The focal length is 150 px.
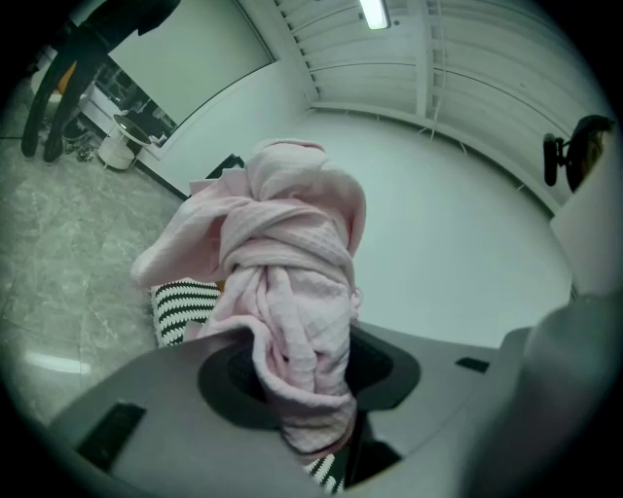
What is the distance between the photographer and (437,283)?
0.72 metres

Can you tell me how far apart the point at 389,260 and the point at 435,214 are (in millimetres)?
515

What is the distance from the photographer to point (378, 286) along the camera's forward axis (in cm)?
83.3

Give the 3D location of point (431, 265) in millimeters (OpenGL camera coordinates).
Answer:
(751, -98, -766)

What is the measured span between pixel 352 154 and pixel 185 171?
2307 millimetres

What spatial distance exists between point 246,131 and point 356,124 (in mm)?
1626

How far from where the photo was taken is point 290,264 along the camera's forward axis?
7.9 centimetres

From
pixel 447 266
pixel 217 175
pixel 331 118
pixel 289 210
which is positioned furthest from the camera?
pixel 331 118

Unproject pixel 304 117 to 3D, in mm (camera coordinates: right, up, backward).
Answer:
(-133, 2411, -2133)

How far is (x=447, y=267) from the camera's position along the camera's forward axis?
724 mm

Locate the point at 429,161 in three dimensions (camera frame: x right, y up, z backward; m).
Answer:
(1.100, 0.816, -1.025)

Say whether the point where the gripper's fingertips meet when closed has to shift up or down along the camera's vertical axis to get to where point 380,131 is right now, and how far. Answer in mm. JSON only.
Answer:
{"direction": "up", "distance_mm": 1460}

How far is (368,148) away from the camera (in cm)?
132.2

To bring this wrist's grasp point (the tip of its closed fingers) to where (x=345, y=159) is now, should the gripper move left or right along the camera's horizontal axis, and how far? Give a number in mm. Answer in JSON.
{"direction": "right", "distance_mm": 340}

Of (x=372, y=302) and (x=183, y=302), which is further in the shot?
(x=372, y=302)

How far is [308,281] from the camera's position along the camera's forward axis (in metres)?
0.08

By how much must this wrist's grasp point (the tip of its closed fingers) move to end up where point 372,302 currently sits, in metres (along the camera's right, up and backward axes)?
(0.354, -0.261, -0.699)

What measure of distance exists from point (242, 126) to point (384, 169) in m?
2.12

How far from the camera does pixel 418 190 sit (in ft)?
3.20

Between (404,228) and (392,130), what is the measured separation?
53.64 inches

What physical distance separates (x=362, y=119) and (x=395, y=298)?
228.8 centimetres

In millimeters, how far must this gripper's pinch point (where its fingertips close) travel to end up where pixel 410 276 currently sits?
910

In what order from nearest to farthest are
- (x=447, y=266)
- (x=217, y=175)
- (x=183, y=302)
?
(x=183, y=302), (x=447, y=266), (x=217, y=175)

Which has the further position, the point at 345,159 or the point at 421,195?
the point at 345,159

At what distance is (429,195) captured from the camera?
92.5 centimetres

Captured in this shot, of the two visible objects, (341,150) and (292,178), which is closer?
(292,178)

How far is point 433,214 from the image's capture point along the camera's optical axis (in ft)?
2.85
